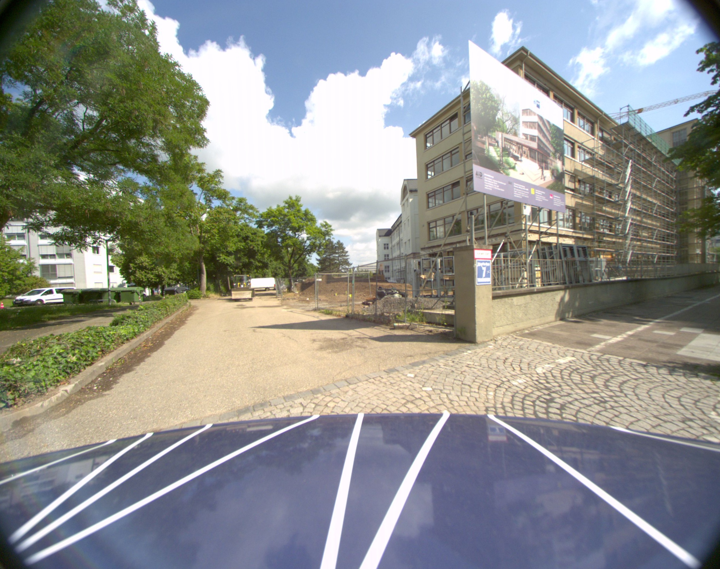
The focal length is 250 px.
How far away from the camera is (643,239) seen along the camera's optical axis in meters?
36.6

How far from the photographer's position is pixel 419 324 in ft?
24.9

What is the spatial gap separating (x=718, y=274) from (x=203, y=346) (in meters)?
39.9

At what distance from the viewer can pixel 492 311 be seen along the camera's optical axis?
5.25 m

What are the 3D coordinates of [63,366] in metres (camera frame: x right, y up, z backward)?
(-4.09, -1.08, -3.48)

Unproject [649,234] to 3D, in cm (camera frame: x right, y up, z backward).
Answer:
(4997, 915, -4389)

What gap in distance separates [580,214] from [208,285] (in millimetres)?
44091

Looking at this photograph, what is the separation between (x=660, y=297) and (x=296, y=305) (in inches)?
794

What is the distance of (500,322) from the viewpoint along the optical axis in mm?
5537

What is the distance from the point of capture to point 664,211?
44.6 metres

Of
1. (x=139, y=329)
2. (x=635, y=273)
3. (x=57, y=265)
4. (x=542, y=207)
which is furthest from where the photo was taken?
(x=57, y=265)

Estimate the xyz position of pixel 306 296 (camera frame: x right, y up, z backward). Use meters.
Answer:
(-5.56, -0.94, -25.57)

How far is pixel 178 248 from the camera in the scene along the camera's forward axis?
1258cm

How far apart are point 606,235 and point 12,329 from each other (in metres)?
45.7

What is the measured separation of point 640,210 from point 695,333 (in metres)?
45.1

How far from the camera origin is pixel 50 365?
3.39 m

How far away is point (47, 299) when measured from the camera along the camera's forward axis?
26800 mm

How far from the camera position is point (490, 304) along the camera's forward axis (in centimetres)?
515

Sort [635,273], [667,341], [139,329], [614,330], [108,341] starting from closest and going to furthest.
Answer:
[108,341] < [667,341] < [614,330] < [139,329] < [635,273]

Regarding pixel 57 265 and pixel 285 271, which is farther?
pixel 285 271

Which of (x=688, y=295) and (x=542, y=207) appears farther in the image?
(x=688, y=295)

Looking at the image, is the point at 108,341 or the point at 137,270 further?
the point at 137,270

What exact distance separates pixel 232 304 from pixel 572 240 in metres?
35.3
